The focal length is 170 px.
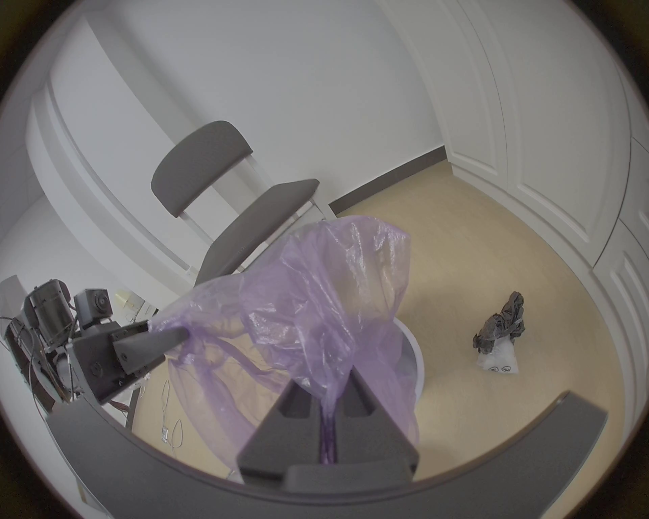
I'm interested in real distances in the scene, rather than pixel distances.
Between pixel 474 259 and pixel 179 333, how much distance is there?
0.702m

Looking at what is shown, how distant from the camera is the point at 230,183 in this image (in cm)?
82.8

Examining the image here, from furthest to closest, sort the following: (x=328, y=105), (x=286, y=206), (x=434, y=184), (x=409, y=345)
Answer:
(x=434, y=184) → (x=328, y=105) → (x=286, y=206) → (x=409, y=345)

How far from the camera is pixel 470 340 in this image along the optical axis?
1.136 ft

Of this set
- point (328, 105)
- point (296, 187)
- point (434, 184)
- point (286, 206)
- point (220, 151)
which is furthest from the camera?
point (434, 184)

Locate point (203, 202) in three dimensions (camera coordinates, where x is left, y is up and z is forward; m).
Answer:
(0.602, 0.288, 0.742)

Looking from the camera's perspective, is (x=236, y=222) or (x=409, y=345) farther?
(x=236, y=222)

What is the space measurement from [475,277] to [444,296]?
0.384 ft

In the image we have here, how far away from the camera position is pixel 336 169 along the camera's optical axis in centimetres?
94.4

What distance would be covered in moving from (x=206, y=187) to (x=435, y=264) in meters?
0.860

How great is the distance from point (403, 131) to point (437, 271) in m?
0.809

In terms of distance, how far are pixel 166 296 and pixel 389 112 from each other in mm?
1914

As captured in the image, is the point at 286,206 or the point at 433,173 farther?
the point at 433,173

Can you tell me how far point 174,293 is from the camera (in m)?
1.037

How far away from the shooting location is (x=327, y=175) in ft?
3.187

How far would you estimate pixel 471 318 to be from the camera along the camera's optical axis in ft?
1.234

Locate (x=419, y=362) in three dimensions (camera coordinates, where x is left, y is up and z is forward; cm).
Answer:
(-13.7, -14.6, 20.9)

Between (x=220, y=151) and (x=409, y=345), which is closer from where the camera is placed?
(x=409, y=345)

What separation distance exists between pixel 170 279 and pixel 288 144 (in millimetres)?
1218

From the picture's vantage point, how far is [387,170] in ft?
3.121

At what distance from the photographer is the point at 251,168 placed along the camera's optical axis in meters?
0.892

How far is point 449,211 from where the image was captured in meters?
0.641

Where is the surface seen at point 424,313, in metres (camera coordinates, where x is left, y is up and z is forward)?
(-0.299, -0.157, 0.467)
